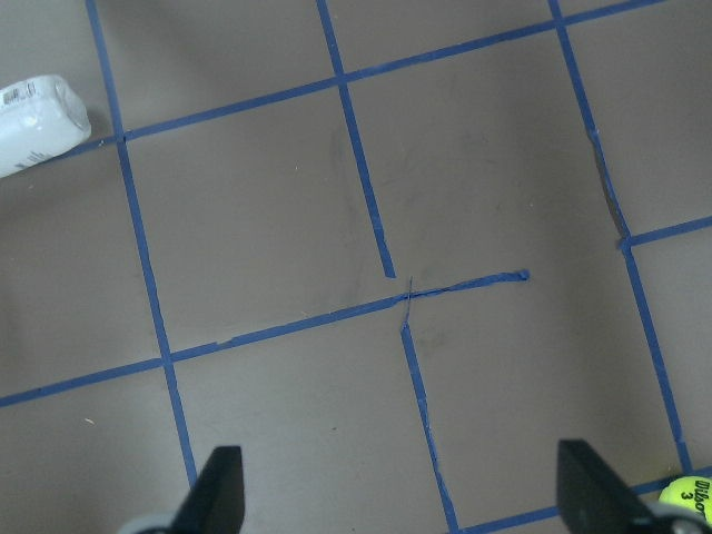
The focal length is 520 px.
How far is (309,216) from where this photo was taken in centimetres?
53.7

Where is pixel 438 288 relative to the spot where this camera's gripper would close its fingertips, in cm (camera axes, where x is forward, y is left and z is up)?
(36.8, -7.1, 3.8)

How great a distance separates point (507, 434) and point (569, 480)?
0.41 meters

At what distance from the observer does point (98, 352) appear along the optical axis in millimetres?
536

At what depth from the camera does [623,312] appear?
521 millimetres

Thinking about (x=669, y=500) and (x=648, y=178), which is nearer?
(x=669, y=500)

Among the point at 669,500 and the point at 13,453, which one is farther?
the point at 13,453

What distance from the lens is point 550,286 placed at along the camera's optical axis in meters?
0.53

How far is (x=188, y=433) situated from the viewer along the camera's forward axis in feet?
1.74

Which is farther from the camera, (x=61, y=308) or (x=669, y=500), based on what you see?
(x=61, y=308)

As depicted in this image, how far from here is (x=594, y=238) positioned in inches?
20.71

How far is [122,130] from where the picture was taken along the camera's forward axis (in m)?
0.55

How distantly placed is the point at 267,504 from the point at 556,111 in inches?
19.66

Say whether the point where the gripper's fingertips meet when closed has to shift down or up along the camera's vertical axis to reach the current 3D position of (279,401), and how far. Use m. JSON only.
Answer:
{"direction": "down", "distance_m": 0.077}

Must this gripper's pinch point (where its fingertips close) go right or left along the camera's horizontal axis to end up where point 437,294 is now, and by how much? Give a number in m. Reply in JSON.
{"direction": "right", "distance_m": 0.070}

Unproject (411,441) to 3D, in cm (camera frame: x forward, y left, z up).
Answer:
(52.1, -5.4, -17.4)

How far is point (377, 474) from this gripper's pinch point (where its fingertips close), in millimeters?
390

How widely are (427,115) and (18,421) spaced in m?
0.53

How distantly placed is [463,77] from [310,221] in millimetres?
219

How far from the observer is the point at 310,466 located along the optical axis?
0.52 m

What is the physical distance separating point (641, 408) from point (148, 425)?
49.9 cm

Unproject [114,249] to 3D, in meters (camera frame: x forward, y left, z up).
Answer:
(0.542, 0.255, 0.020)

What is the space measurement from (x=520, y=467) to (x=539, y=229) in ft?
0.79

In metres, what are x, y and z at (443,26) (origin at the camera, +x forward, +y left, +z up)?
(0.543, -0.090, 0.255)

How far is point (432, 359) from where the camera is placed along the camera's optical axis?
52.5 centimetres
